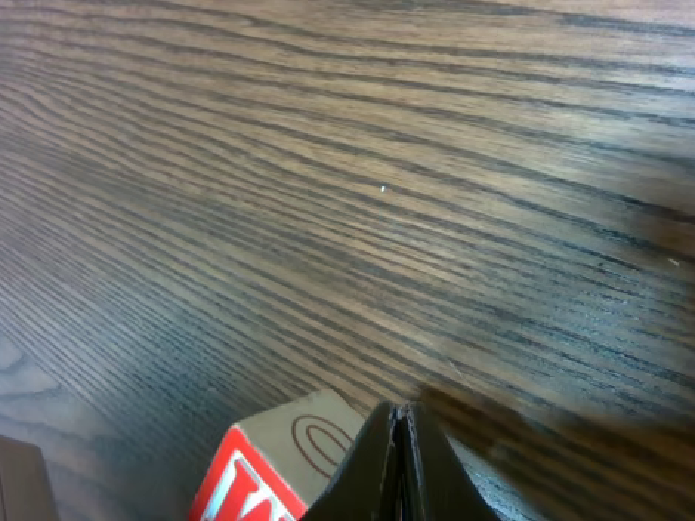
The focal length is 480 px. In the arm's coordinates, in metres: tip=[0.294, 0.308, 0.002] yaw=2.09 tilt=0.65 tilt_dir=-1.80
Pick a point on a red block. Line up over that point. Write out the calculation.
Red block: at (262, 477)
Going straight down, the gripper lands at: (425, 410)
Error right in the picture: about -0.018 m
Error up in the picture: about -0.007 m
Picture right, in the arm's axes = (cos(yaw), sin(yaw)) = (cos(2.09), sin(2.09)) = (-0.496, 0.868)
Picture up, in the arm's axes = (-sin(yaw), cos(yaw)) = (-0.868, -0.496)
Move = error right * picture right + error up * picture up = -0.018 * (-0.496, 0.868) + (-0.007) * (-0.868, -0.496) = (0.015, -0.012) m
Goal = tip + move = (0.294, 0.308) + (0.015, -0.012) = (0.309, 0.296) m
Distance to move = sqrt(0.015^2 + (-0.012)^2) = 0.019 m
Lined up before the move (within 0.02 m)? 0.019 < 0.02, so yes
